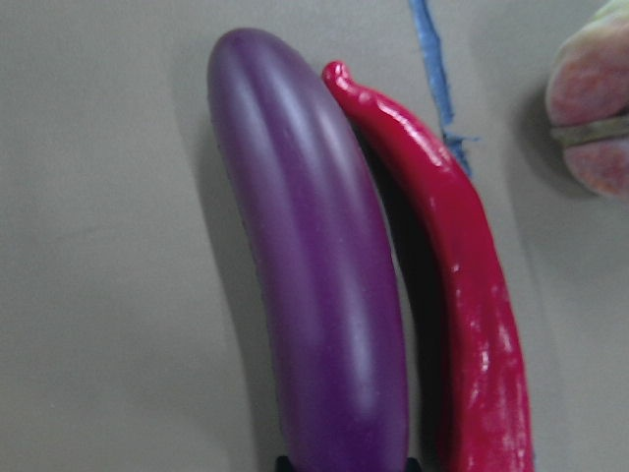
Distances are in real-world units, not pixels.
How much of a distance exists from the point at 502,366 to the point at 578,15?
0.491 ft

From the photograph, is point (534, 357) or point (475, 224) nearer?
point (475, 224)

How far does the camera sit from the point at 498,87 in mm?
185

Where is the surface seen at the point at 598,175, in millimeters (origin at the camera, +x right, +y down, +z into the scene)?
(105, -23, 168)

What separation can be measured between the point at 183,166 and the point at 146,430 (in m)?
0.095

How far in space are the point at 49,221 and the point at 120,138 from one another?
0.038m

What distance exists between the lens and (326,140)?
13.5 cm

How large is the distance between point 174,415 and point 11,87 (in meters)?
0.130

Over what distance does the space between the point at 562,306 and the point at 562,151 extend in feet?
0.208

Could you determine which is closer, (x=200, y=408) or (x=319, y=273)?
(x=319, y=273)

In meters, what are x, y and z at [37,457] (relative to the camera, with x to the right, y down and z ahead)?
(-0.096, 0.076, 0.157)

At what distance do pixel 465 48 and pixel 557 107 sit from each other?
0.044m

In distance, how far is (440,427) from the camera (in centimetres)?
16.8

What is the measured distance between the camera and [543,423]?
0.184 m

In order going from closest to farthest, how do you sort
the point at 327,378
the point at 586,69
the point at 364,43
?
1. the point at 327,378
2. the point at 586,69
3. the point at 364,43

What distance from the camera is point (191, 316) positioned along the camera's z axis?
0.545 feet

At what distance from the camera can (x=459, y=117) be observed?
0.183 metres

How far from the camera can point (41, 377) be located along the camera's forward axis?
0.520ft

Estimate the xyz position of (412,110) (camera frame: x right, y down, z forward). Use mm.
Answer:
(38, -50, 180)

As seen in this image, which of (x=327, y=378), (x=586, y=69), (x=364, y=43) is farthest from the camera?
(x=364, y=43)

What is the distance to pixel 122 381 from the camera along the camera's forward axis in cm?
16.2

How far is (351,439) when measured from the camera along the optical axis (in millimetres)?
129
